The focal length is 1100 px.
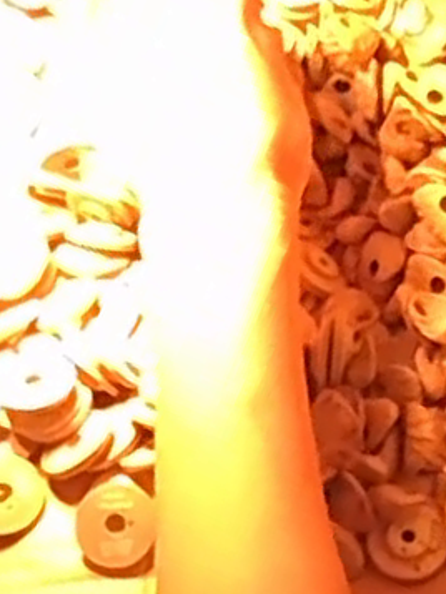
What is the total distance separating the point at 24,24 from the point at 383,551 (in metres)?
0.280

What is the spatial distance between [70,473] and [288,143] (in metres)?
0.136

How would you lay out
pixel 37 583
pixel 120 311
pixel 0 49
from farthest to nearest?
pixel 0 49 → pixel 120 311 → pixel 37 583

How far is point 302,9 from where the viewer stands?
0.447m

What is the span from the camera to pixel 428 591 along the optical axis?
34.7cm

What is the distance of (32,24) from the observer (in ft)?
1.617

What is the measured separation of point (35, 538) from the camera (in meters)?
0.381

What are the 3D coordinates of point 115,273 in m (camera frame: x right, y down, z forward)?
(-0.040, -0.009, 0.428)

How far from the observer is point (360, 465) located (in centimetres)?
36.1

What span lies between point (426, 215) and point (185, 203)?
93mm

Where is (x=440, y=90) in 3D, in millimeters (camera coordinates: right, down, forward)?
(82, -78, 412)

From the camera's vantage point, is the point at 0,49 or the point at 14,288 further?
the point at 0,49

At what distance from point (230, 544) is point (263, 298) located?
0.074 m

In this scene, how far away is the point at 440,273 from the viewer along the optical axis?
0.400m

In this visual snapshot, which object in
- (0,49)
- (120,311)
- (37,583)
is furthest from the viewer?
(0,49)

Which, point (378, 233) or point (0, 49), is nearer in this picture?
point (378, 233)

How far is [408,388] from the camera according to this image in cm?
37.7

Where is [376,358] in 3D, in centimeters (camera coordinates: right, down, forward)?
(5.6, 2.2, 39.3)

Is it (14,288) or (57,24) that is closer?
(14,288)

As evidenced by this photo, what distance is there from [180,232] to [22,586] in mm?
141

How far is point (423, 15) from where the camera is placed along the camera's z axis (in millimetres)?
429

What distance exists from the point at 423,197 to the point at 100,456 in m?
0.148

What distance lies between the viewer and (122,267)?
0.428m
